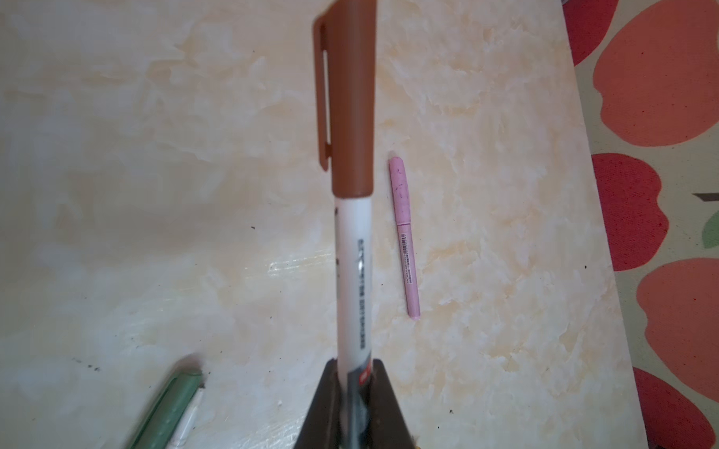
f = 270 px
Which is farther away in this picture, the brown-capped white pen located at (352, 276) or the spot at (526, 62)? The spot at (526, 62)
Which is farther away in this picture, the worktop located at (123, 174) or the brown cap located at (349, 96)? The worktop
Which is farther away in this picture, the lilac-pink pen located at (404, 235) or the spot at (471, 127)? The spot at (471, 127)
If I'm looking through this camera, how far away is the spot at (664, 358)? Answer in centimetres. 42.0 cm
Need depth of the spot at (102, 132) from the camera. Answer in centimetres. 16.1 cm
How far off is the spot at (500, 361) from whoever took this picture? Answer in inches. 11.3 in
